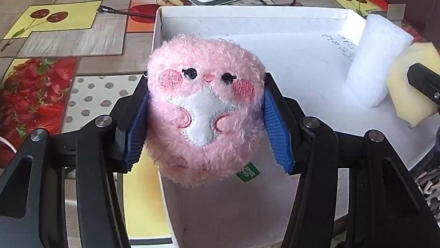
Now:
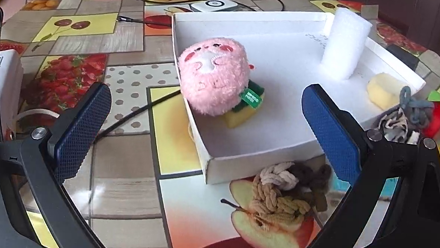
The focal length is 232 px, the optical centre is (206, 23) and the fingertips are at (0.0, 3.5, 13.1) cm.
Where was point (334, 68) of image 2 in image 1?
[361, 91]
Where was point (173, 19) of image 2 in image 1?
[158, 15]
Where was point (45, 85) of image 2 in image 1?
[7, 98]
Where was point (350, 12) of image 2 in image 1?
[383, 19]
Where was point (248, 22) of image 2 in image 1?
[254, 18]
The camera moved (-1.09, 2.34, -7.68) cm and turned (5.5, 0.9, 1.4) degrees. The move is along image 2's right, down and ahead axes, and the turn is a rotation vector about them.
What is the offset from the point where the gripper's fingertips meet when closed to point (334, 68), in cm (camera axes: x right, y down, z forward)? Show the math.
Match in image 1: (361, 91)
Lens distortion: too large to triangulate
Estimated depth ≈ 28.0 cm
Right of the camera ≈ 17.6 cm
Down from the camera ≈ 6.2 cm
From the fingertips = (right, down, depth) - fingertips = (17.6, 6.2, 28.0) - (0.0, 3.5, 13.1) = (17.6, 2.7, 14.9) cm
Between the fingers? no
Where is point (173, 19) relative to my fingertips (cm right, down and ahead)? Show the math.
Match in image 1: (158, 15)
Lens distortion: small
With the camera's turn undone = (158, 15) rotated by (-5.5, -0.9, -1.4) degrees = (154, 39)
Disparity in y = 39 - 19 = 20 px
Pixels from centre = 39 - 23 = 16 px
Depth = (focal length × move down - pixels from centre × move ahead) / disparity = (232 × 2.34 - 16 × (-7.68)) / 20 = (542.88 - (-122.88)) / 20 = 665.76 / 20 = 33.3 cm
Right of the camera = (x - centre x) × depth / focal length = (173 - 206) × 33.3 / 232 = -4.7 cm
Down from the camera = (y - centre y) × depth / focal length = (19 - 23) × 33.3 / 232 = -0.6 cm
From the fingertips = (right, down, depth) - fingertips = (-4.7, -0.6, 33.3) - (0.0, 3.5, 13.1) = (-4.7, -4.1, 20.2) cm
Between the fingers? no
